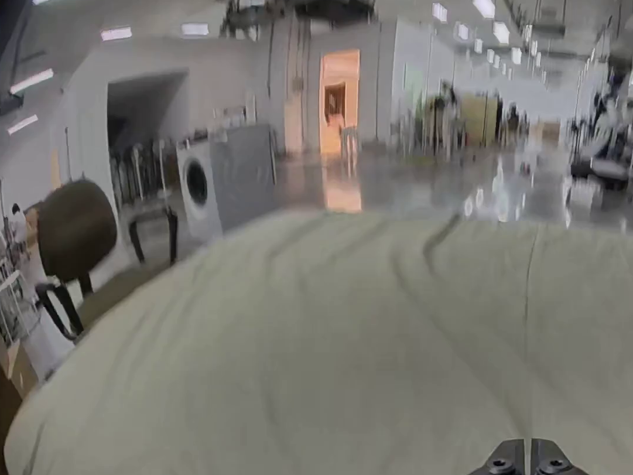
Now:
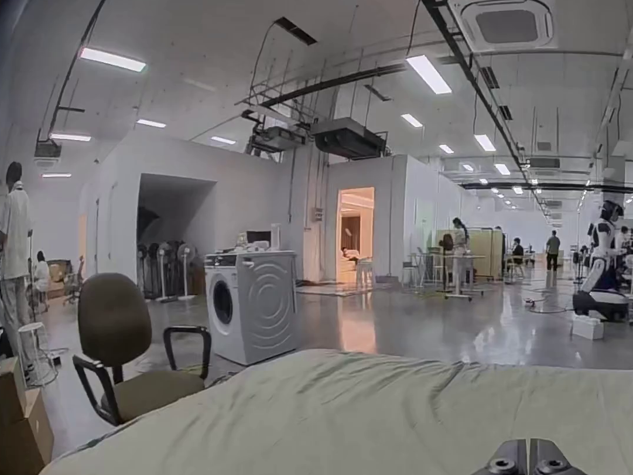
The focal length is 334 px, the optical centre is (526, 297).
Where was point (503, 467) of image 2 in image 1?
on the gripper
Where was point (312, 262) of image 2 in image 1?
[293, 133]
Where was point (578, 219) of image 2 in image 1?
[578, 90]
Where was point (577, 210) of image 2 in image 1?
[579, 80]
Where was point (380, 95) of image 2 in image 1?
out of view
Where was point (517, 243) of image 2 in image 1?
[513, 111]
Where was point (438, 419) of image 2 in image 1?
[435, 274]
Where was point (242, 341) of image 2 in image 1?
[219, 220]
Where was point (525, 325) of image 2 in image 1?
[517, 190]
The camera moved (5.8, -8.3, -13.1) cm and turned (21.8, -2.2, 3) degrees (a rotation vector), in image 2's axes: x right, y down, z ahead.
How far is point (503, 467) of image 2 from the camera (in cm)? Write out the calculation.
Same point in image 1: it moves with the camera, so can't triangulate
Estimated depth ~ 8.7 cm
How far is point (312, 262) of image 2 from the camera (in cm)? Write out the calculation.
Same point in image 1: (293, 133)
Lens distortion: too large to triangulate
Estimated depth ~ 662.1 cm
